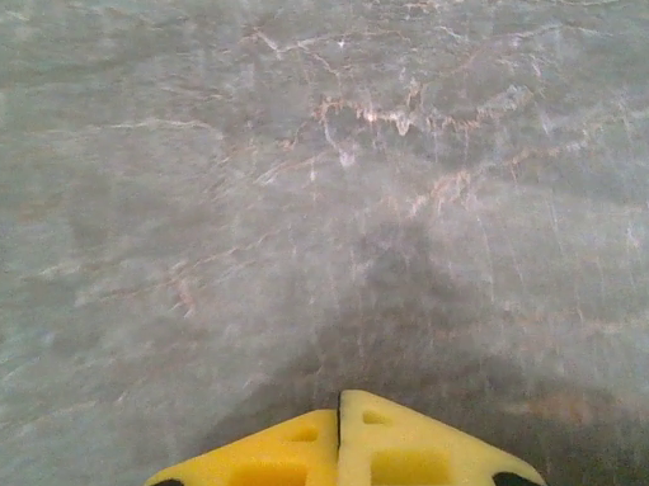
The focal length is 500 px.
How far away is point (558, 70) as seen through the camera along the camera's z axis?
185mm

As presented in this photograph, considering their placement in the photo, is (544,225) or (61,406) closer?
(544,225)

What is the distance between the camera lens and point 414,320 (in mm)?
191

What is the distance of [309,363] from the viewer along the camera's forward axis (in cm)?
19.6

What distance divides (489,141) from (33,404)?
0.215m

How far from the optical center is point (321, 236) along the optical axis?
0.196 meters

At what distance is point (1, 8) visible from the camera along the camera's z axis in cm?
21.6

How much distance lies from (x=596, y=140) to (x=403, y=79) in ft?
0.249

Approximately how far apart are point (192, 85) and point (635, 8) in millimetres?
173

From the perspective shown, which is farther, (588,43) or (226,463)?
(588,43)

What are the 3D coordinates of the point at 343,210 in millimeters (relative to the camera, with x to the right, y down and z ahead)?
(7, -13, 195)

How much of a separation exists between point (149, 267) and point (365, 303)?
89 mm

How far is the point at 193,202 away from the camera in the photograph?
203 millimetres

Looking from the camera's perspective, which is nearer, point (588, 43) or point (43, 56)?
point (588, 43)

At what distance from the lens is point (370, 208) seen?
0.636 ft

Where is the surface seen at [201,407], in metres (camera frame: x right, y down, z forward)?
(-0.049, 0.066, 0.202)

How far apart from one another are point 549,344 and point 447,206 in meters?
0.064

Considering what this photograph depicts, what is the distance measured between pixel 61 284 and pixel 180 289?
53 mm

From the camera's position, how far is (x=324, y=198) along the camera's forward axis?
7.72 inches

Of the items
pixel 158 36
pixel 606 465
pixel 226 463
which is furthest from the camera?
pixel 158 36

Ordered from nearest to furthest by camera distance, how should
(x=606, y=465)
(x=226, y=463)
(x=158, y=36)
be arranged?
(x=226, y=463)
(x=606, y=465)
(x=158, y=36)

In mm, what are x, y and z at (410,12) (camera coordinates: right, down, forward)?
(34, -90, 193)

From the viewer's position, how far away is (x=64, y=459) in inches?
8.24
